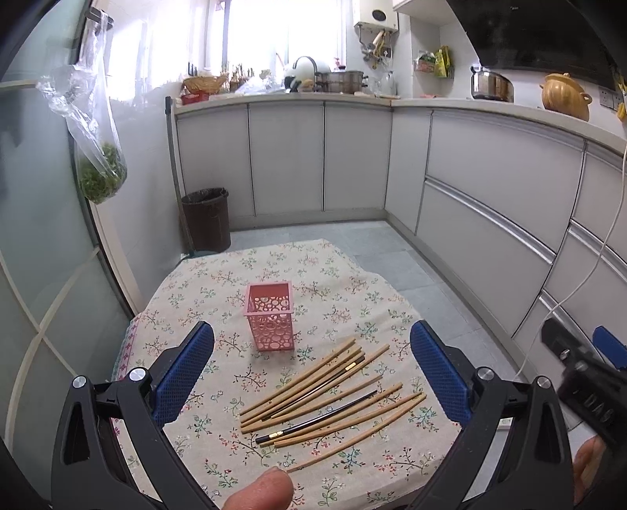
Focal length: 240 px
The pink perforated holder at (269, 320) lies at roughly 36 centimeters from the camera.
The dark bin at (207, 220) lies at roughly 107 centimeters from the camera.
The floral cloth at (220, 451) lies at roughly 24 centimeters from the camera.
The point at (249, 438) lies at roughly 26 centimeters from the camera.
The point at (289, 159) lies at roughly 124 centimeters from the camera.
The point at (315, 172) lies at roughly 131 centimeters from the camera.
